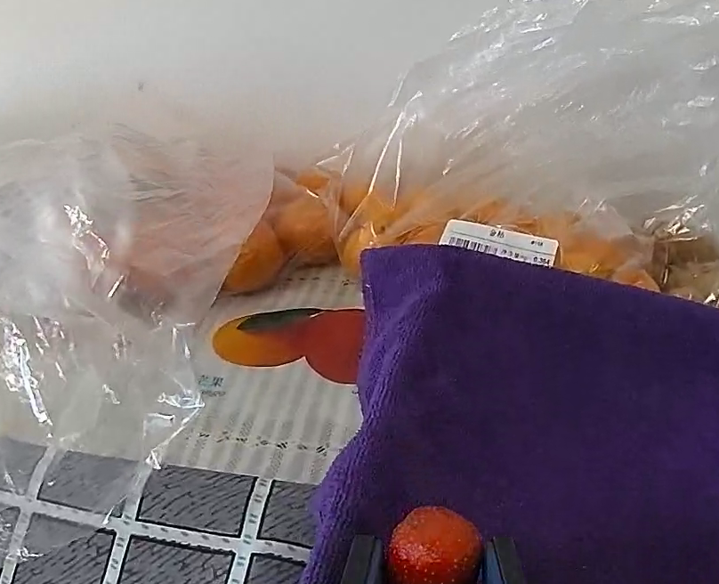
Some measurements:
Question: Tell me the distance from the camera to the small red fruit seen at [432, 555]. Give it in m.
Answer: 0.099 m.

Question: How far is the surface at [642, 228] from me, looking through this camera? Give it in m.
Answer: 0.272 m.

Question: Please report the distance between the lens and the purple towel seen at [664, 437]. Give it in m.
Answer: 0.182 m.

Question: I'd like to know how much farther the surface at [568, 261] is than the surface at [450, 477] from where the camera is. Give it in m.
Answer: 0.085 m.

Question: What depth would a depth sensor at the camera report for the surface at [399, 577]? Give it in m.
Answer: 0.101 m.

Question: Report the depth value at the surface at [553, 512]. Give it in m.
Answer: 0.156 m.

